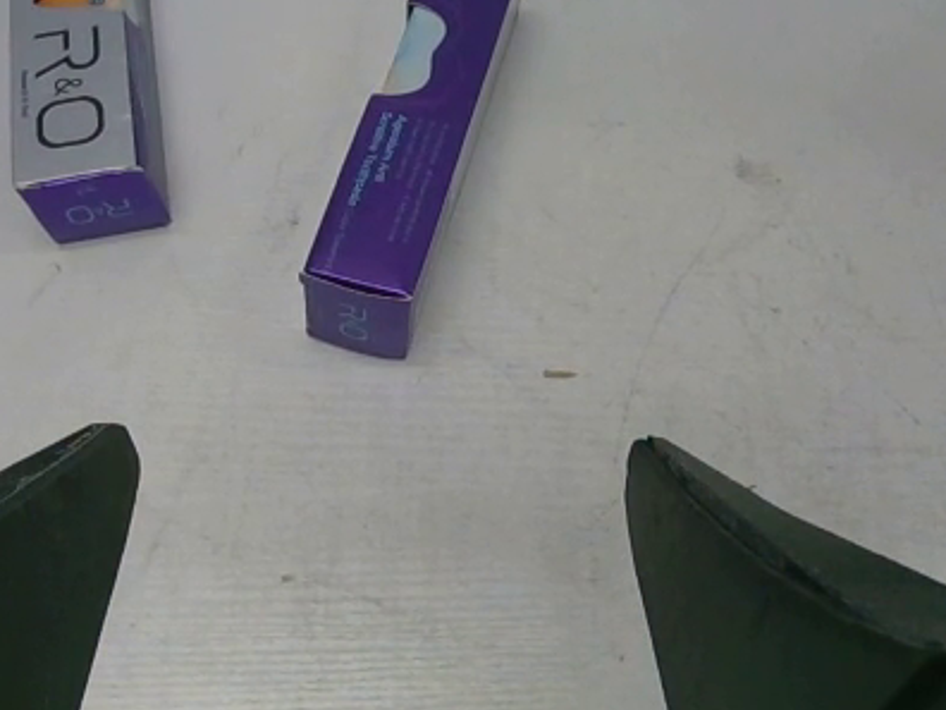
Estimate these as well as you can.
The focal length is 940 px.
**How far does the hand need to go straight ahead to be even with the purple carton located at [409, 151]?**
approx. 19 centimetres

